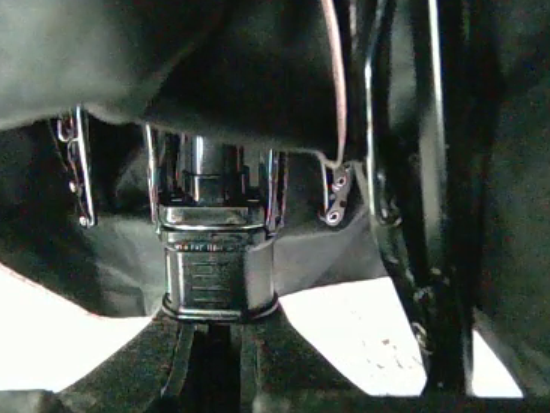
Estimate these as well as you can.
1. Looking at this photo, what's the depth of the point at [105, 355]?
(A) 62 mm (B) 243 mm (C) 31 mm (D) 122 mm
B
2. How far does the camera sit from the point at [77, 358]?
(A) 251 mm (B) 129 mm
A
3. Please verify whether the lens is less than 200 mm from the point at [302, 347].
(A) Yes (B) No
A
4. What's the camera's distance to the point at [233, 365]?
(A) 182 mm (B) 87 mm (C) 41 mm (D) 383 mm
B
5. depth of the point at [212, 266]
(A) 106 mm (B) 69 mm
A
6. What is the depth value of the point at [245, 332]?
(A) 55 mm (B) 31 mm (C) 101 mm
C
